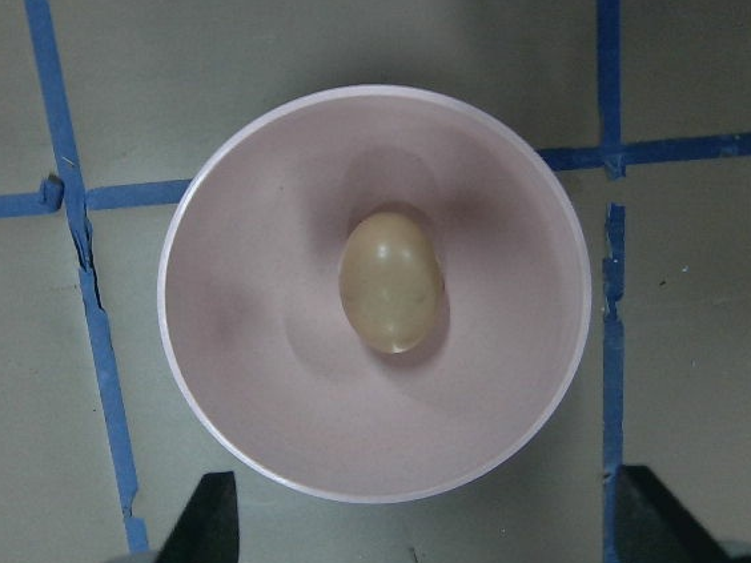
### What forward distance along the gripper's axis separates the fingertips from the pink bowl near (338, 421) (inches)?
~3.9 inches

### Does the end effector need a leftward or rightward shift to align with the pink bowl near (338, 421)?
Left

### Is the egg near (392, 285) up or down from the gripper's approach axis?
Up

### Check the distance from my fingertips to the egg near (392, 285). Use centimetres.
~9.5 centimetres

